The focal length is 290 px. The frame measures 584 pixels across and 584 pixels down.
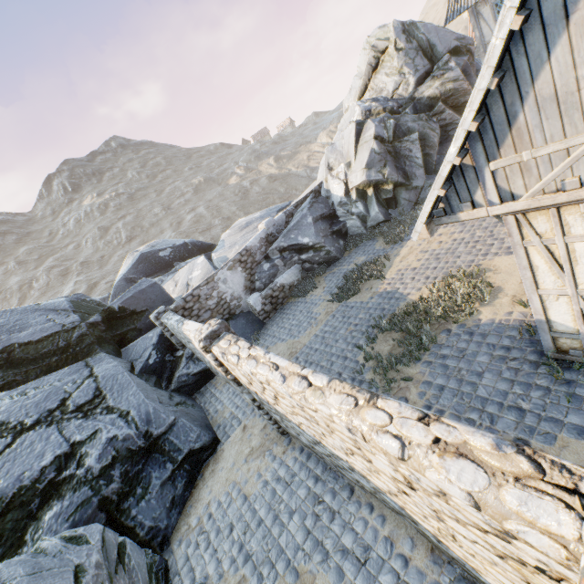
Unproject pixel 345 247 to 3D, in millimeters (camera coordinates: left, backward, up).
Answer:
(-2607, -14258, 2161)

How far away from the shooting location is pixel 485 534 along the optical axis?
1.95 meters

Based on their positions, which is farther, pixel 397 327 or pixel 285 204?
pixel 285 204

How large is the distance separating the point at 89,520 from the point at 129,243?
55.0 m

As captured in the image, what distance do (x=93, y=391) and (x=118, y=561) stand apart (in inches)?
171

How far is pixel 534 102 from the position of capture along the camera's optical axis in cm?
297

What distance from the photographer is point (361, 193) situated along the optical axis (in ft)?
46.1

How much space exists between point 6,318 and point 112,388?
708 centimetres

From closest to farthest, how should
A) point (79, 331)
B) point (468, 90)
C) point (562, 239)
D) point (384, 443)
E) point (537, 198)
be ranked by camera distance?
point (384, 443)
point (537, 198)
point (562, 239)
point (79, 331)
point (468, 90)

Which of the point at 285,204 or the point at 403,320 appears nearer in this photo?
the point at 403,320

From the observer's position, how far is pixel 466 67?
13758mm

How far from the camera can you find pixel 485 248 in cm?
839

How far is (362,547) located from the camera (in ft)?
14.4

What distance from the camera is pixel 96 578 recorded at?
4203mm

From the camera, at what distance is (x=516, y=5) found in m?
2.45

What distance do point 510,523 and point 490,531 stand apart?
1.31 ft

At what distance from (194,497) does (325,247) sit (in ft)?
33.9

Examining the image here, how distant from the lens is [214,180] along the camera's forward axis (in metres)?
67.4

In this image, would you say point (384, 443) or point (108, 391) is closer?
point (384, 443)

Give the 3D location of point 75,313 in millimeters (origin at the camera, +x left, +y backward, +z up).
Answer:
(8698, -11719, -861)

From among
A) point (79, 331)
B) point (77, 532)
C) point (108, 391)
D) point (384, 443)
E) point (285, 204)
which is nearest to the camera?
point (384, 443)

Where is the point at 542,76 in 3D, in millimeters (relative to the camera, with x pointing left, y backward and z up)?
(-2409, -2809, 2076)

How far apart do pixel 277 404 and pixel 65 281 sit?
55.5 m
